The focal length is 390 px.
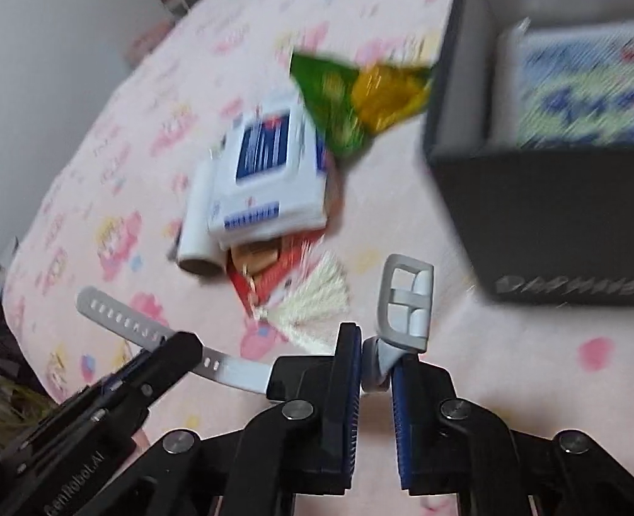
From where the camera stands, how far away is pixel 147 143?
0.530 metres

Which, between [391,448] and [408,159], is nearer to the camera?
[391,448]

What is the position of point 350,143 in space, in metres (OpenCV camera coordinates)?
(0.025, -0.087, 0.286)

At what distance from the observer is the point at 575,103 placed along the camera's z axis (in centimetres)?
17.2

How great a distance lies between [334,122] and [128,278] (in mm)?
269

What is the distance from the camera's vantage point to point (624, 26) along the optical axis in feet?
0.562

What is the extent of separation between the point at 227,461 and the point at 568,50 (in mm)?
284

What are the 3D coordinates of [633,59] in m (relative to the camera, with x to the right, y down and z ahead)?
(0.192, -0.123, 0.158)

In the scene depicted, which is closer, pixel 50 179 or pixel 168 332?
pixel 168 332

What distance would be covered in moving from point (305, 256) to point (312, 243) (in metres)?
0.010

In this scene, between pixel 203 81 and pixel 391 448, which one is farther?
pixel 203 81

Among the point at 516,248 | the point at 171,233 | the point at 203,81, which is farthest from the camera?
the point at 203,81

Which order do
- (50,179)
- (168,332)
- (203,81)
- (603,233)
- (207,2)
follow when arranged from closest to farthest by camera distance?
(603,233), (168,332), (203,81), (207,2), (50,179)

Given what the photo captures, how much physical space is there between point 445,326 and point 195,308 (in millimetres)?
204

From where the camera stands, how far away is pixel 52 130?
1747mm

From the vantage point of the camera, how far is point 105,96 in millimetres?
1963

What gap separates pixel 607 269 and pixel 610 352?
43 mm

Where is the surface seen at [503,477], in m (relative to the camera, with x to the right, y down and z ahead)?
(0.031, 0.039, 0.054)

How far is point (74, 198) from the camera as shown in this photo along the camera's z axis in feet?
2.105

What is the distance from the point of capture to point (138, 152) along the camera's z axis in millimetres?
524

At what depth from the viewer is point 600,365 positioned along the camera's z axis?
0.458 feet

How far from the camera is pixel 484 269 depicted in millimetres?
168

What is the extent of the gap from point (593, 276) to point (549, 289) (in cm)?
2.5
